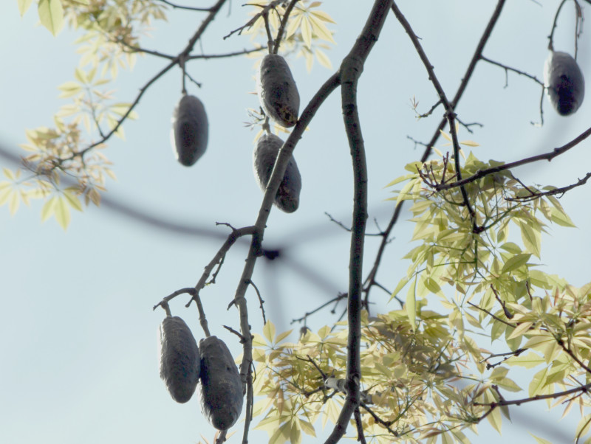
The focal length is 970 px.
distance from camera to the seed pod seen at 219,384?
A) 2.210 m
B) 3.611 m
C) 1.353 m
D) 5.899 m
C
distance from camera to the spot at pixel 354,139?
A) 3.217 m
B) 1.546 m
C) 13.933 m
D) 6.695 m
B
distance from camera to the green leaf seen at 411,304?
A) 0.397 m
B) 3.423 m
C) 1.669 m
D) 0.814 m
C
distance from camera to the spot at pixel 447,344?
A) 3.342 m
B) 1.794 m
B
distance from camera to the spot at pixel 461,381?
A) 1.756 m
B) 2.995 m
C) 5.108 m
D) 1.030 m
A
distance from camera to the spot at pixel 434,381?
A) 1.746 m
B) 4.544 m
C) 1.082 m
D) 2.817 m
A
